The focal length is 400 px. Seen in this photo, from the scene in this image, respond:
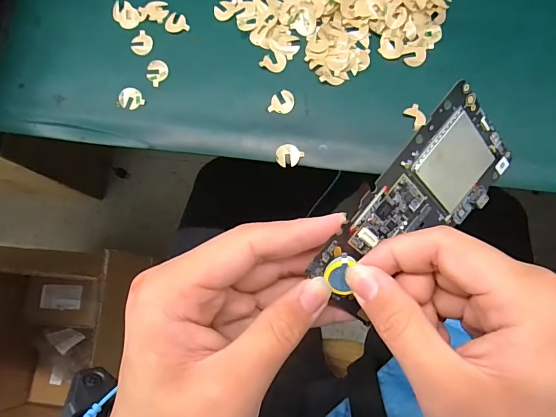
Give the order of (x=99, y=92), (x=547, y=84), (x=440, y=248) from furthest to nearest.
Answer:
(x=99, y=92) > (x=547, y=84) > (x=440, y=248)

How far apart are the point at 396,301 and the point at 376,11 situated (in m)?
0.226

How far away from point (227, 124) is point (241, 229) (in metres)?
0.153

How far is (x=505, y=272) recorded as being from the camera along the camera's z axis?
15.5 centimetres

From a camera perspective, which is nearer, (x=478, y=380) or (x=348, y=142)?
(x=478, y=380)

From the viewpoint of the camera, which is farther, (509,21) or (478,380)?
(509,21)

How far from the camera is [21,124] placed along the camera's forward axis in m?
0.340

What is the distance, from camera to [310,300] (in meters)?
0.191

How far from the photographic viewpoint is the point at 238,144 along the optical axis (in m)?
0.305

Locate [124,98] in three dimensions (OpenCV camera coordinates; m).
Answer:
(-0.121, -0.087, 0.322)

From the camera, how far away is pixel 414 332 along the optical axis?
0.167 metres

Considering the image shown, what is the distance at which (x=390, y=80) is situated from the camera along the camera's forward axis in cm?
29.7

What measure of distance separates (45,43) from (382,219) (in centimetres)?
32.2

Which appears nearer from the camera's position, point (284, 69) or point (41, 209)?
point (284, 69)

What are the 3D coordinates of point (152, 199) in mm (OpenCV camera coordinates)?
(-344, -25, 1117)

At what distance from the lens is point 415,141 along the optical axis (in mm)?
193

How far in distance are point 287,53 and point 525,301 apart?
242 millimetres

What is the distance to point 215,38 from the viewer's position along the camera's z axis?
0.325 metres

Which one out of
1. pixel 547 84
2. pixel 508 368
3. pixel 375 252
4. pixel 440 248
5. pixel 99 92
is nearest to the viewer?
pixel 508 368

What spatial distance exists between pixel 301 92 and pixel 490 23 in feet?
0.495

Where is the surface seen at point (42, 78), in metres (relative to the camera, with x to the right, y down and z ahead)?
(-0.194, -0.108, 0.341)

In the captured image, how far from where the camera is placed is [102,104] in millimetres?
329

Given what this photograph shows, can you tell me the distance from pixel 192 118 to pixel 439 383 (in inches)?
9.82
